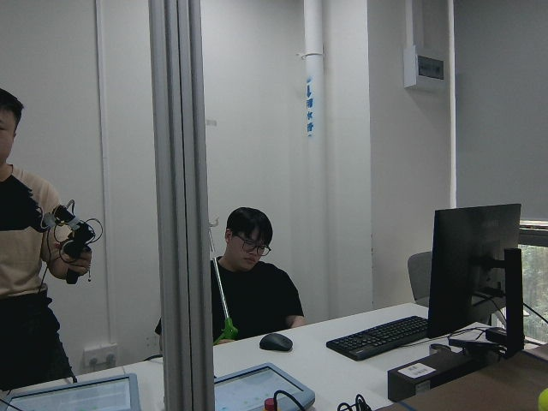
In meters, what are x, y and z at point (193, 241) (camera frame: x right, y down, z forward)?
(-0.105, 0.046, 0.520)

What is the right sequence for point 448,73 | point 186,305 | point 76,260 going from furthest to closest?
1. point 448,73
2. point 76,260
3. point 186,305

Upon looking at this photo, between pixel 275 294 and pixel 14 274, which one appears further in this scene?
pixel 275 294

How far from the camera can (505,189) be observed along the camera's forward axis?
2.515 metres

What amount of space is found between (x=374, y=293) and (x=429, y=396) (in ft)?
5.561

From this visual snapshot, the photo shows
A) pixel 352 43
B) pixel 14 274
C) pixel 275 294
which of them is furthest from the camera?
pixel 352 43

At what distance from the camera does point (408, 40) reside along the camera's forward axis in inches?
100.09

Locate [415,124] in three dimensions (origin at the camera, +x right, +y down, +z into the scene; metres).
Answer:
(0.922, -0.538, 2.588)

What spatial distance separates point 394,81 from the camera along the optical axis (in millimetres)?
2492

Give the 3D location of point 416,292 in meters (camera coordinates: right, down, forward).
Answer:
(0.796, 0.477, 2.221)

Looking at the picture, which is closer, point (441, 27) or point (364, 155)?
point (364, 155)

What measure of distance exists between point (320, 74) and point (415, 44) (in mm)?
626

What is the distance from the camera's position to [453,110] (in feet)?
9.088

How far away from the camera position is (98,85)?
2298mm

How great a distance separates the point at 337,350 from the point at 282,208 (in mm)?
1721

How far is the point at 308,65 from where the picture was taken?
103.28 inches

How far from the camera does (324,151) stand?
2662mm

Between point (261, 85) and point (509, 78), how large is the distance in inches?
62.40

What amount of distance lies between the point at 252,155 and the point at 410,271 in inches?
50.49

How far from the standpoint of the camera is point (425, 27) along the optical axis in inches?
105.56

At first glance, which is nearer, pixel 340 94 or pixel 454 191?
pixel 340 94

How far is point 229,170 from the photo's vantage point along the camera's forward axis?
2686mm

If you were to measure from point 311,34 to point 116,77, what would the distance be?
1267 millimetres
